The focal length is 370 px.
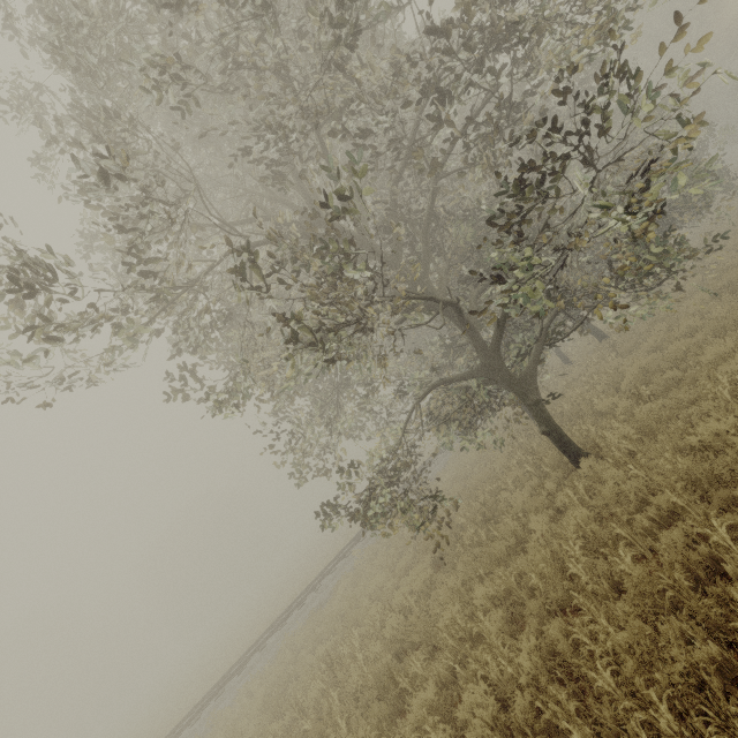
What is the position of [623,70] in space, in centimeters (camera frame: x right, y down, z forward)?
(325, -381, 472)

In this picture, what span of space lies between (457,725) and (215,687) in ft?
55.1

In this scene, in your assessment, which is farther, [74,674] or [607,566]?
[74,674]

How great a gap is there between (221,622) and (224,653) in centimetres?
3024

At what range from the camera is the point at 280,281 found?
5.57 meters

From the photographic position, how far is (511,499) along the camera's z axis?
9.64 m

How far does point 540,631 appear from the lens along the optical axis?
18.5 ft

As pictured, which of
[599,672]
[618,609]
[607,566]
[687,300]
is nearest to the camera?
[599,672]

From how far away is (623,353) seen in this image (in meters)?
13.0

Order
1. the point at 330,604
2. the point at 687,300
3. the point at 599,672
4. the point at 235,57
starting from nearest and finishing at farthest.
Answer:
1. the point at 599,672
2. the point at 235,57
3. the point at 687,300
4. the point at 330,604

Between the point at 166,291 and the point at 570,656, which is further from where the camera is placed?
the point at 166,291

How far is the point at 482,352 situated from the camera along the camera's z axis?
8961 mm

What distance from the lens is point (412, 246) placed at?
10078 millimetres

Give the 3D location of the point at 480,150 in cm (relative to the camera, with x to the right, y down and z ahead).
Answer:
(224, -440, 744)

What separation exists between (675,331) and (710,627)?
8939 mm

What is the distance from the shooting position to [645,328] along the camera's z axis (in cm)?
1355

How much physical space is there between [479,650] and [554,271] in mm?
11116

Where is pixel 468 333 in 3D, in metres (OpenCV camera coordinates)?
(2.40, -0.85, 8.89)

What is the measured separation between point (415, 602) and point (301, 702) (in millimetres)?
3700

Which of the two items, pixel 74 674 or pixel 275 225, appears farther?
pixel 74 674
